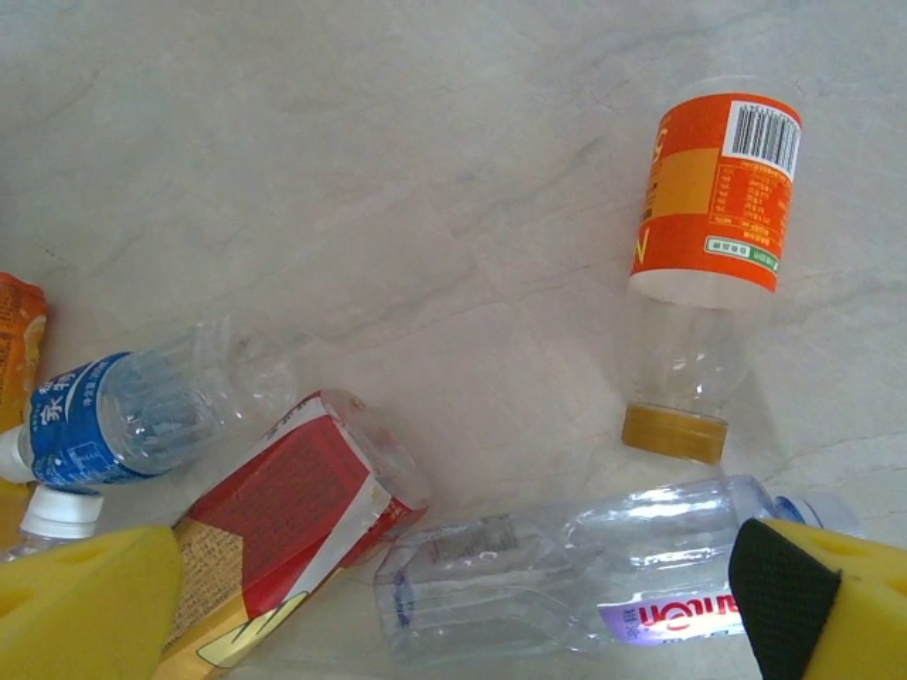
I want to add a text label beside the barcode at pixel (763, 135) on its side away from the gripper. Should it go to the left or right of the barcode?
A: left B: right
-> B
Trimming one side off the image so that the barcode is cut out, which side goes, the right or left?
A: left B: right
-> B
